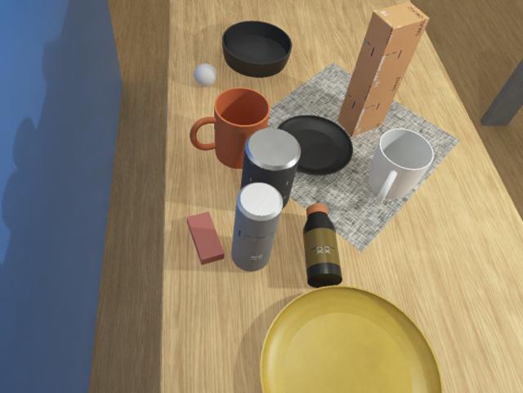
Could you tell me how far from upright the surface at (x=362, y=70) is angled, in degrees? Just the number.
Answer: 0
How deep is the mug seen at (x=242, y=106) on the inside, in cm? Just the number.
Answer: 9
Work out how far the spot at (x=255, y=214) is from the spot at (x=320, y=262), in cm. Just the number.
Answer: 13
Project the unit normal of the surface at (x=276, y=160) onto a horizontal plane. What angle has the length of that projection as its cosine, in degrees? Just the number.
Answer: 90
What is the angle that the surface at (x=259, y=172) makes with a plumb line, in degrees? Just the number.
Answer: 0
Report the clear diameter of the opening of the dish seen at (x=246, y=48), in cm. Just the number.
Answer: 13
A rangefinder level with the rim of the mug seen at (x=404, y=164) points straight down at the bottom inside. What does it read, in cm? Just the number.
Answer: 8
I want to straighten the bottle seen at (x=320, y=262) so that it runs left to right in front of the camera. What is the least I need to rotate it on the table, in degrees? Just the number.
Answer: 89
